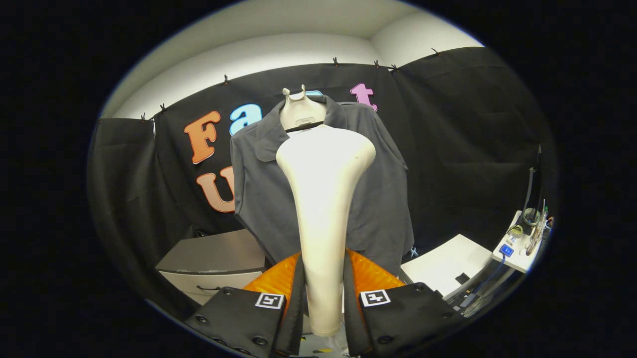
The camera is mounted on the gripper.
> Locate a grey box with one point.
<214, 263>
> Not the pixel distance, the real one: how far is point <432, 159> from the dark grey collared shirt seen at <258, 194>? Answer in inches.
About 46.6 inches.
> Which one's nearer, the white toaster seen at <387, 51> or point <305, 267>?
Not visible.
